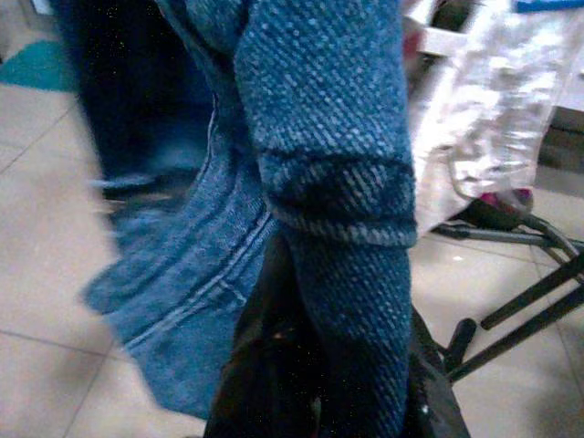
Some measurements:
What depth does the camera see the surface at x=351, y=75 at? Report lengths in cm. -> 5.3 cm
What's the range from the camera to the surface at x=501, y=78? Report lengths in cm. -> 35.9 cm
Has the surface at x=286, y=37 got more than 2 cm of space between it and the camera? (yes/no) -> yes
Depth to the surface at x=290, y=316, please. Report lengths in cm. -> 6.3 cm
